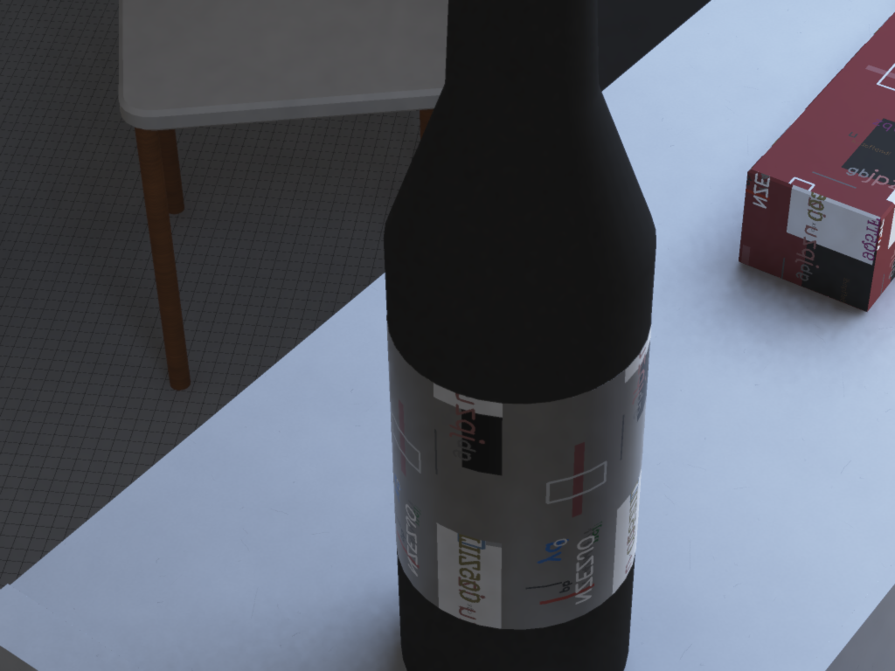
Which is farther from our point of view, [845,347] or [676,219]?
[676,219]

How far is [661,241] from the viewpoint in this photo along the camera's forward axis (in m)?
0.681

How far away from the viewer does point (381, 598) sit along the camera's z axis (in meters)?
0.571

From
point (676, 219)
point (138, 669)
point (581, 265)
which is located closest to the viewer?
point (581, 265)

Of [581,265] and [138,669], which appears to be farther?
[138,669]

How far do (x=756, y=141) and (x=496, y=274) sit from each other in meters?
0.299

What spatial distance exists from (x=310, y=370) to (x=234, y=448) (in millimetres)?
39

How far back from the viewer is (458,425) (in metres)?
0.469

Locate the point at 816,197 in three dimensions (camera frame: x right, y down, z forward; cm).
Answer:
(11.1, -4.2, 63.9)

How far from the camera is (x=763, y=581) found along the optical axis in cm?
57.4

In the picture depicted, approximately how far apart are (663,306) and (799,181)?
5.7 centimetres

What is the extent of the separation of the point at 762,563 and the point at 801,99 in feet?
0.717

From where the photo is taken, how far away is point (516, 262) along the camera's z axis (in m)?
0.440

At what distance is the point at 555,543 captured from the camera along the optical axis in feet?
1.614

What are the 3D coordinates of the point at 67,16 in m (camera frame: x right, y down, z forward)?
(-0.630, -0.530, 3.523)

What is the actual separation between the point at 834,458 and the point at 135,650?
20.5cm

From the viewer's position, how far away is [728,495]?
0.598m

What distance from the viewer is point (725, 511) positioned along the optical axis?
593 mm

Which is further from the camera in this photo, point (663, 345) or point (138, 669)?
point (663, 345)

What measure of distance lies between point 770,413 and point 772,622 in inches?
3.14

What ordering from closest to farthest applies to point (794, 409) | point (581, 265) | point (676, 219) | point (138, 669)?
1. point (581, 265)
2. point (138, 669)
3. point (794, 409)
4. point (676, 219)

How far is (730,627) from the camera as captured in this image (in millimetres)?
562

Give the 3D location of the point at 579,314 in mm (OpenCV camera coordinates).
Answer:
(28, -4, 447)
